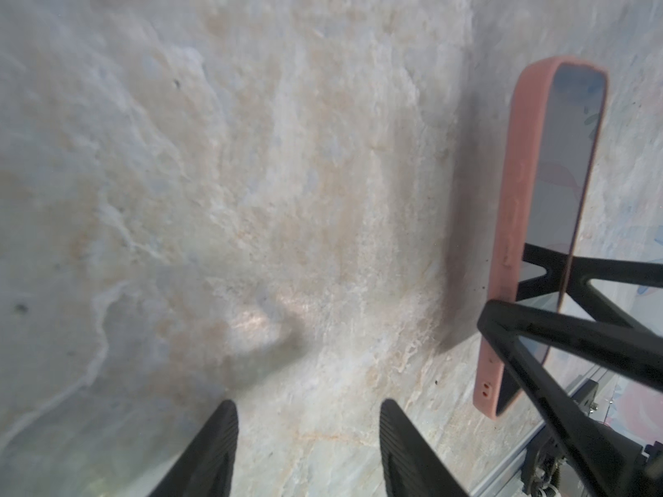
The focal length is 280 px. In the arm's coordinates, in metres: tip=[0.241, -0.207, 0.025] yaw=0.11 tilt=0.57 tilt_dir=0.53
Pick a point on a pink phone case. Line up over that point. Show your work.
Pink phone case: pixel (532, 90)
Going straight down, the gripper lands at: (283, 385)
Error right in the image ~ 0.082 m
Error up in the image ~ 0.101 m
Image right, in the arm's axes = (cos(yaw), sin(yaw)) = (cos(0.11), sin(0.11)) = (0.994, 0.110)
Image up, in the arm's axes = (-sin(yaw), cos(yaw)) = (-0.110, 0.994)
Move = error right * image right + error up * image up = 0.082 * (0.994, 0.110) + 0.101 * (-0.110, 0.994) = (0.070, 0.109) m
Goal = tip + move = (0.241, -0.207) + (0.070, 0.109) = (0.311, -0.098) m
Distance to move = sqrt(0.070**2 + 0.109**2) = 0.130 m
Already lined up (within 0.02 m)? 0.130 >= 0.02, so no
